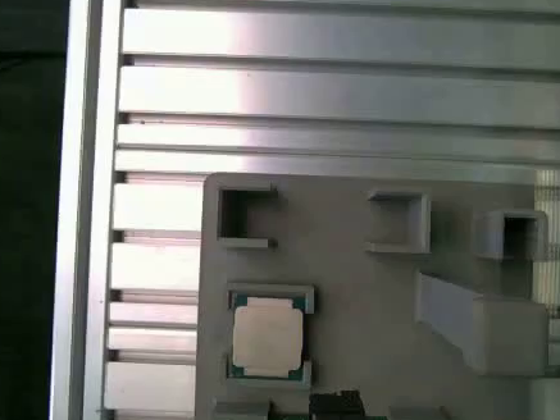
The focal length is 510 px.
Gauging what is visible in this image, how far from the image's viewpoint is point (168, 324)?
1.129 feet

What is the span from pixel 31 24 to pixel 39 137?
277 millimetres

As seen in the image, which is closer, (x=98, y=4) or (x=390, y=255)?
(x=390, y=255)

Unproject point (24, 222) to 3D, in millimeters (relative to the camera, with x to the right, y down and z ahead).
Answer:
(-605, 29, 1236)

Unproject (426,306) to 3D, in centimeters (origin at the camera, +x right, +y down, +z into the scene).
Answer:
(9.0, 6.0, 30.9)

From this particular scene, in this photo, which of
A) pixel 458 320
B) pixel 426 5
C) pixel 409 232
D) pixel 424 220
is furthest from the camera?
pixel 426 5

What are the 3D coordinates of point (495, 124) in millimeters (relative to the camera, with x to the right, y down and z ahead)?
(146, -58, 337)

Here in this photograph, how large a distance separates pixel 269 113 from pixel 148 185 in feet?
0.313

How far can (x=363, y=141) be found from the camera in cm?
34.2

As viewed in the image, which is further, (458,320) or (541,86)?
(541,86)

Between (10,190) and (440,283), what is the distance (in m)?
1.212

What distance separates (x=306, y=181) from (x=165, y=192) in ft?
0.313

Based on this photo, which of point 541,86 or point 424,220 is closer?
point 424,220

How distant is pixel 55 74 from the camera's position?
124.4 centimetres

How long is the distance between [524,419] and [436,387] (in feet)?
0.205

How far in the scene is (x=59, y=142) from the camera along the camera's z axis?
1.239 meters

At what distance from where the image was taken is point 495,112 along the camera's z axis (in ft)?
1.105

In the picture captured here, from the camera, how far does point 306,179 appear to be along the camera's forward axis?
0.335 meters

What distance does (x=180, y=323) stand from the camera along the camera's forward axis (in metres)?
0.343

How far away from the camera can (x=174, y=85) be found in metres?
0.350

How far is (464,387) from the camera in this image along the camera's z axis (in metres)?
0.324

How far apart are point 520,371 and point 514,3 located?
0.863ft

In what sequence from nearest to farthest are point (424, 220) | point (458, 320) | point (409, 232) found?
point (458, 320) < point (424, 220) < point (409, 232)
